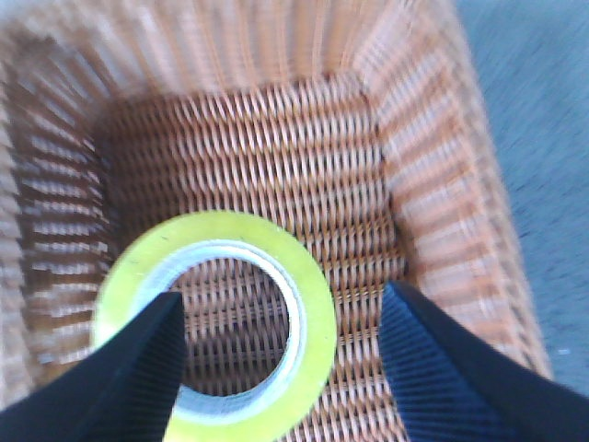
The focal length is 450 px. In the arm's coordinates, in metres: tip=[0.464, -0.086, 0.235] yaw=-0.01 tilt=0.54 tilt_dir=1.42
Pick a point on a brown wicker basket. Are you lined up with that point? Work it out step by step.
Brown wicker basket: at (326, 119)
Where the gripper would land: (264, 304)
Gap right in the picture ≈ 0.034 m
Gap up in the picture ≈ 0.112 m
Picture right, in the arm's axes = (cos(yaw), sin(yaw)) = (cos(-0.01), sin(-0.01)) = (1.000, -0.010)
Picture up, in the arm's axes = (-sin(yaw), cos(yaw)) = (0.010, 1.000)
Move = gap right × picture right + gap up × picture up = 0.034 × (1.000, -0.010) + 0.112 × (0.010, 1.000) = (0.035, 0.112) m
Goal = tip + move = (0.464, -0.086) + (0.035, 0.112) = (0.499, 0.026) m
Distance to move = √(0.035² + 0.112²) = 0.117 m
Lined up (within 0.02 m)? 0.117 ≥ 0.02, so no
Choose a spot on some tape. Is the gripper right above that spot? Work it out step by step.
Tape: at (260, 413)
Where the gripper would land: (264, 304)
Gap right in the picture ≈ -0.002 m
Gap up in the picture ≈ -0.046 m
Picture right, in the arm's axes = (cos(yaw), sin(yaw)) = (cos(-0.01), sin(-0.01)) = (1.000, -0.010)
Picture up, in the arm's axes = (-sin(yaw), cos(yaw)) = (0.010, 1.000)
Move = gap right × picture right + gap up × picture up = -0.002 × (1.000, -0.010) + (-0.046) × (0.010, 1.000) = (-0.002, -0.046) m
Goal = tip + move = (0.464, -0.086) + (-0.002, -0.046) = (0.462, -0.132) m
Distance to move = √((-0.002)² + (-0.046)²) = 0.046 m
Lined up (within 0.02 m)? 0.046 ≥ 0.02, so no
